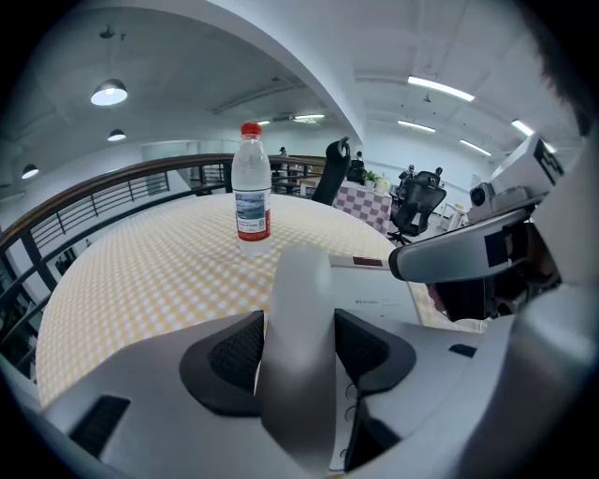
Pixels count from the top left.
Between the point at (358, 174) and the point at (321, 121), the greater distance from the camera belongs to the point at (321, 121).
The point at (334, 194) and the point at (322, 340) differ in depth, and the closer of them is the point at (322, 340).
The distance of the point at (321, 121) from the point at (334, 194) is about 5842 millimetres.
